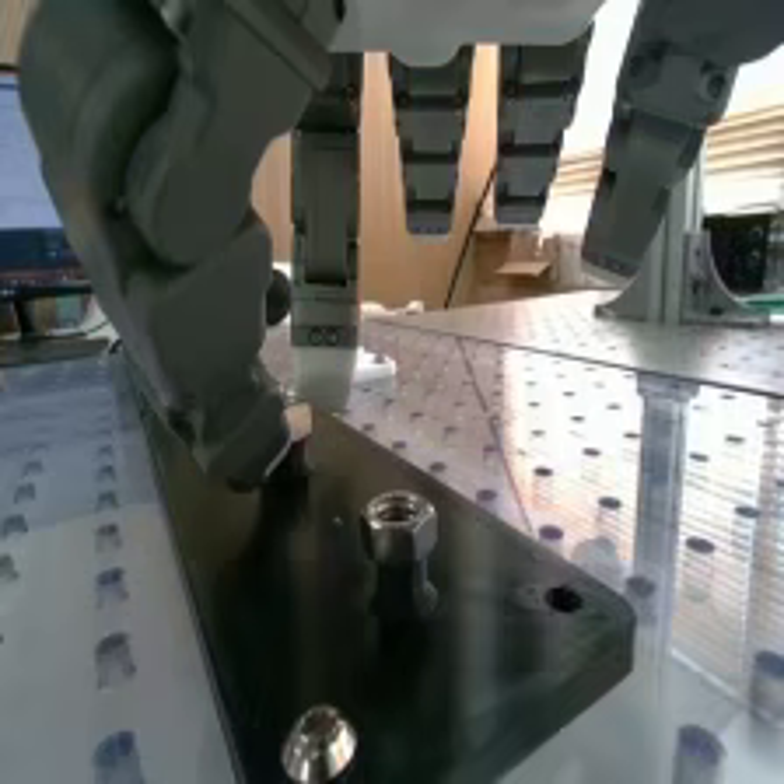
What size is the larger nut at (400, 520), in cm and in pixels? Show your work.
Actual size ~ 1.2 cm
Opposite edges: (400, 491), (400, 561)
Apparent size = 561 - 491 = 70 px
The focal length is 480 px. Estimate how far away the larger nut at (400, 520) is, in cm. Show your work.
Depth = focal length * actual size / apparent size = 480 * 1.2 / 70 = 8.2 cm
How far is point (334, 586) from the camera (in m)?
0.097
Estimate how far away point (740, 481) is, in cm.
14.3
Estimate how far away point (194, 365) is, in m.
0.082
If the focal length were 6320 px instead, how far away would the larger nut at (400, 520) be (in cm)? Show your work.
Depth = focal length * actual size / apparent size = 6320 * 1.2 / 70 = 108.3 cm
